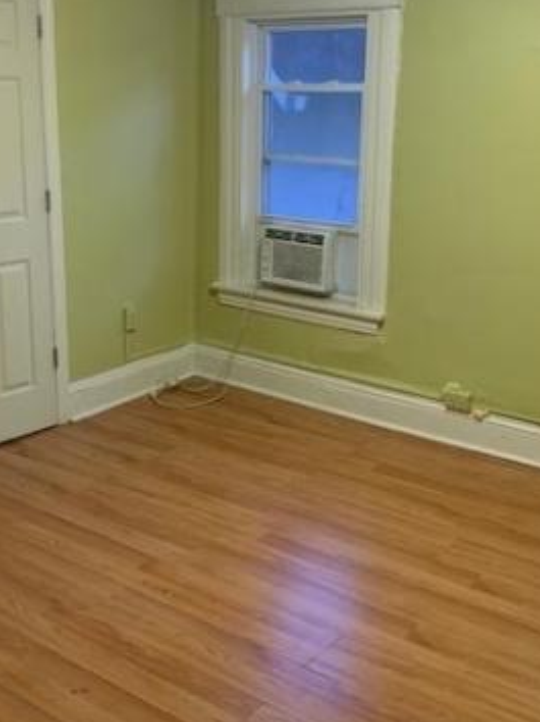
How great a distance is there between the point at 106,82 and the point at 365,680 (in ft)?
9.75

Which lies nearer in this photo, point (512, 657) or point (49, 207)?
point (512, 657)

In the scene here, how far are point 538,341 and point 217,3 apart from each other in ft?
7.58

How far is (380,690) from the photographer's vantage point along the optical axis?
2.54 metres

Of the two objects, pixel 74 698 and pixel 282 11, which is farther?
pixel 282 11

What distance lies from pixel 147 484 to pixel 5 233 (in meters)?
1.28

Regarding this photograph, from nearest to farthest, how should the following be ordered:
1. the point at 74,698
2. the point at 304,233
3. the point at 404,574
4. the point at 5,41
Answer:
the point at 74,698, the point at 404,574, the point at 5,41, the point at 304,233

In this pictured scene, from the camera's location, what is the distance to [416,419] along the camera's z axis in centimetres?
433

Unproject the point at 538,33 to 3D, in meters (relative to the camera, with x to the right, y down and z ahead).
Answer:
(1.08, -1.31, 3.60)

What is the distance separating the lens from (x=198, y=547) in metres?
3.29

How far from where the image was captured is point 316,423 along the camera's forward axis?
4480 millimetres

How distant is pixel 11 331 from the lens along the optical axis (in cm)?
407

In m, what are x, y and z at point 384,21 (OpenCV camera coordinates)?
(0.51, -1.51, 3.97)

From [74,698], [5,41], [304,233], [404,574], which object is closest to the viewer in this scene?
[74,698]

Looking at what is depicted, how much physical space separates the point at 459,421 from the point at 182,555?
1593 mm

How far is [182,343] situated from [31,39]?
6.05 feet

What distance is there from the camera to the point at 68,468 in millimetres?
3926

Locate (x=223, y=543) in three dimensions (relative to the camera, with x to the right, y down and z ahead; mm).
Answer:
(-173, 670, 3321)

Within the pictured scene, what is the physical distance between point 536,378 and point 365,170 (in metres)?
1.23

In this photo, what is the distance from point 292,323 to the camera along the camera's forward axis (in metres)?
4.67

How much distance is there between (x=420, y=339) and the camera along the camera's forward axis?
4245 millimetres

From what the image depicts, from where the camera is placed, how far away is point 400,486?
381cm
